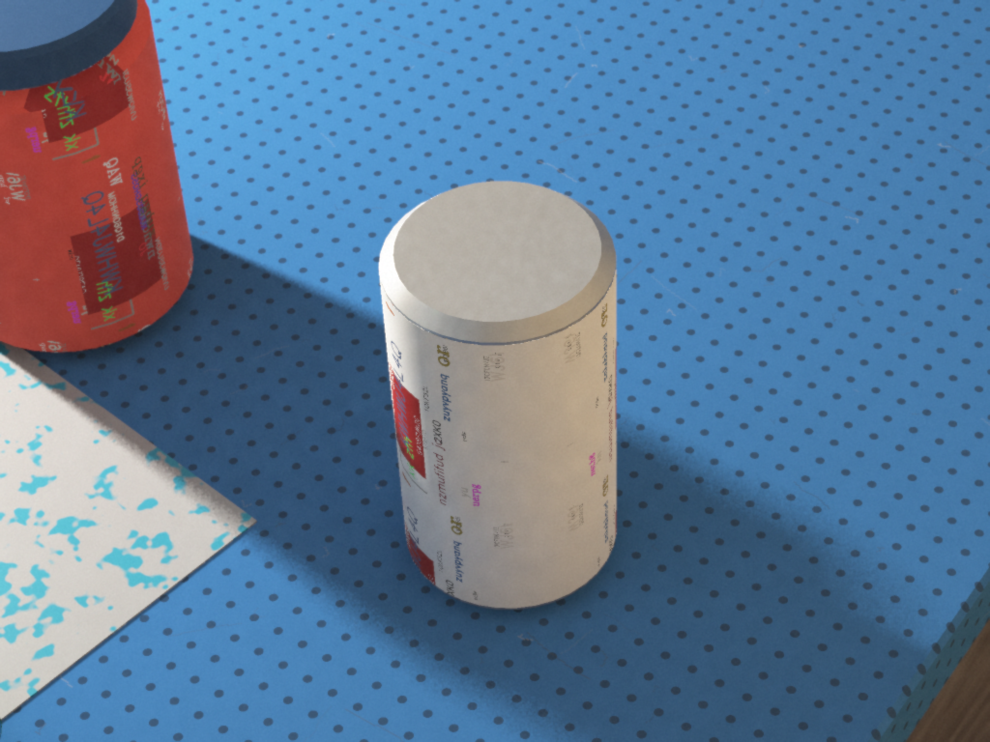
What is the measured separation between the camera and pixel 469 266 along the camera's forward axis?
632 mm

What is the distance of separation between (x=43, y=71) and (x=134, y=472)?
0.13m

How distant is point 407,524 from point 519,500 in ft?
0.18

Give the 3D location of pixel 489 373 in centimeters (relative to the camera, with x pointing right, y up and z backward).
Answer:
(-0.1, -0.1, -62.5)

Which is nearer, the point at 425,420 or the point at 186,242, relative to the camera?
the point at 425,420

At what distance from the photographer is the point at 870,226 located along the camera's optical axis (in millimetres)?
819

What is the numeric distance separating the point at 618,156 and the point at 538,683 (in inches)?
9.58

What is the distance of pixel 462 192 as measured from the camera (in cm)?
65.4

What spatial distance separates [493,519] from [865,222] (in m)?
0.22

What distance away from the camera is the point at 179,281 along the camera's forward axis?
794 millimetres

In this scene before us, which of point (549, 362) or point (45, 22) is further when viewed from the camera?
point (45, 22)

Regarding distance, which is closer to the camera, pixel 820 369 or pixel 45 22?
pixel 45 22

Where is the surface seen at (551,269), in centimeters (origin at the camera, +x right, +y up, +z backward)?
(1.6, 2.8, -63.0)

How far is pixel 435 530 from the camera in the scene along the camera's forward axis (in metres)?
0.68

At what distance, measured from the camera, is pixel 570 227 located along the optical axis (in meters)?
0.64

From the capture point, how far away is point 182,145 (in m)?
0.87

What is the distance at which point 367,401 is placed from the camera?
0.77 meters

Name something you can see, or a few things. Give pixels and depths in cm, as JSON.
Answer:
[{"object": "can", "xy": [504, 390], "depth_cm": 62.9}]
